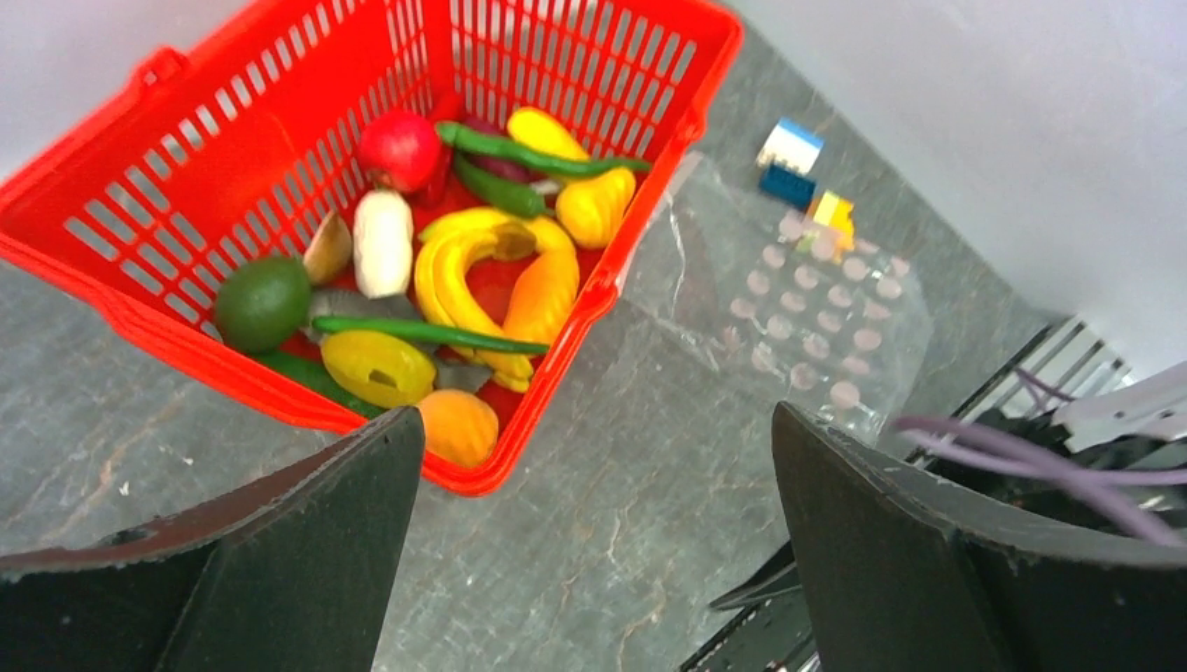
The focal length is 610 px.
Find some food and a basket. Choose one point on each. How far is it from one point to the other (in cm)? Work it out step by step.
Food: pixel (261, 301), depth ≈ 47.5 cm
Basket: pixel (191, 182), depth ≈ 42.1 cm
Offset in the image plane ≈ 8.3 cm
Depth offset = 47.5 - 42.1 = 5.4 cm
Straight-line distance = √(offset in the image plane² + depth offset²) = √(8.3² + 5.4²) = 9.9 cm
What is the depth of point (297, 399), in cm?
31.1
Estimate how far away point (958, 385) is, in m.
0.683
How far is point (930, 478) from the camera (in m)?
0.095
